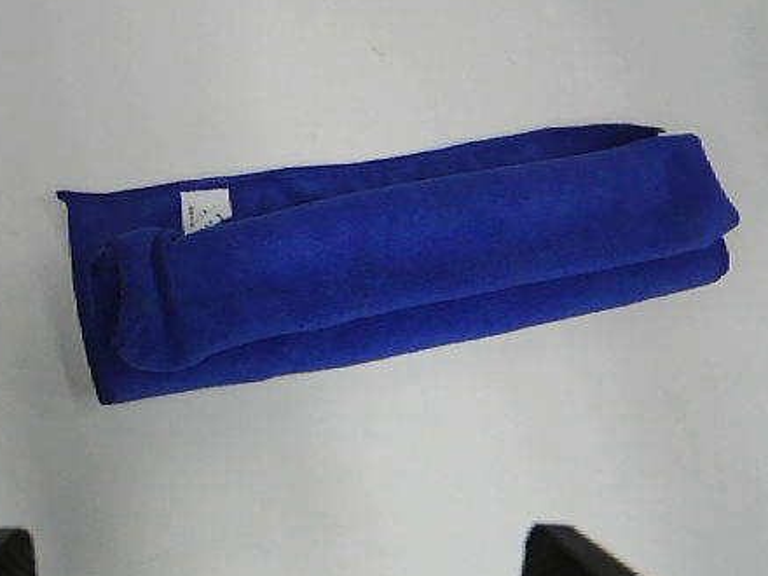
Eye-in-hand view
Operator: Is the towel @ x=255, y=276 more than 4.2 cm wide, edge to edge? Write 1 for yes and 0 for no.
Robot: 1
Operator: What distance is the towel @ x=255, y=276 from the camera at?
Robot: roughly 39.0 cm
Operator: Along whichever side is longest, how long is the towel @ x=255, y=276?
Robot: roughly 34.7 cm
